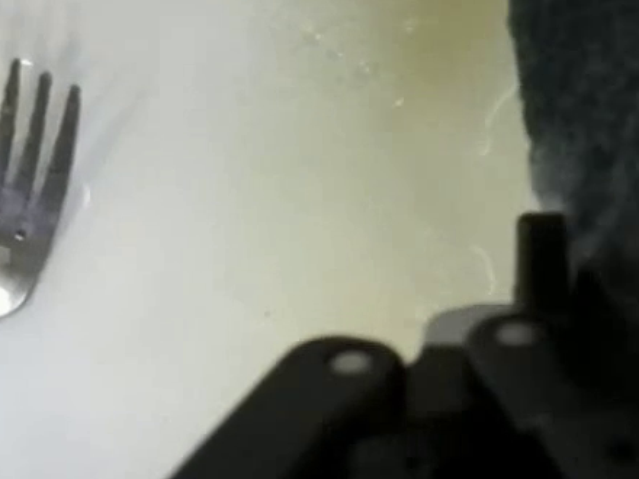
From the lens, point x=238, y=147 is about 0.25 meters away.
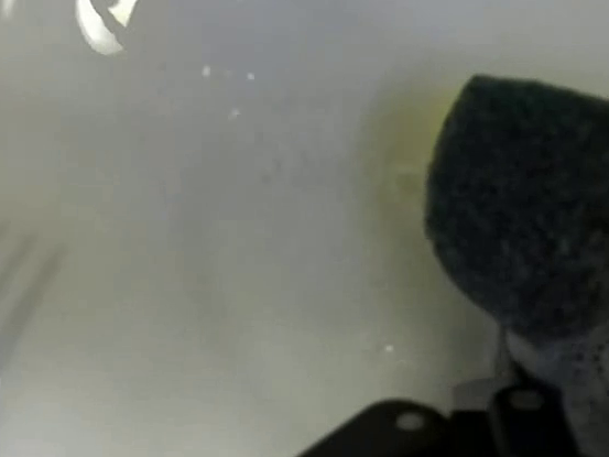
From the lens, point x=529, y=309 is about 0.14 meters away.
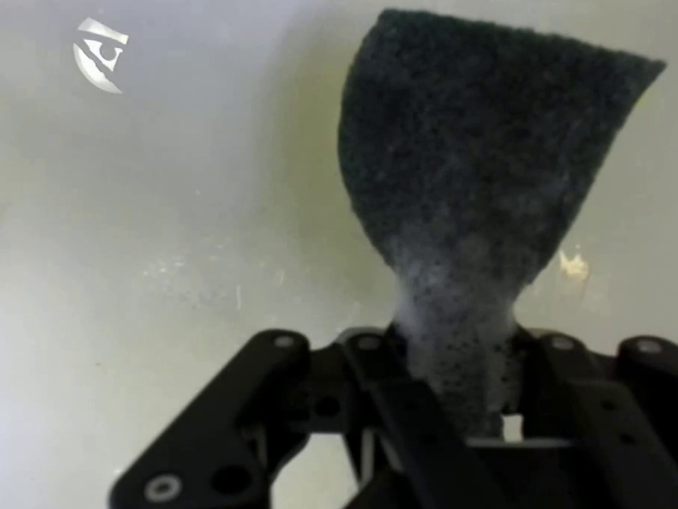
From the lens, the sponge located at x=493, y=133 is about 0.12 meters away.
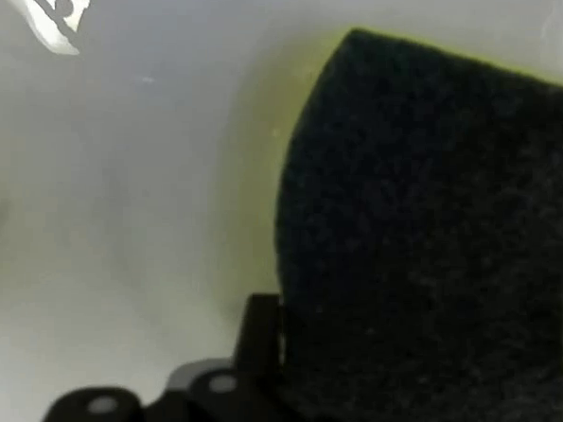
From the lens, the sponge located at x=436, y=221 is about 0.16 meters away.
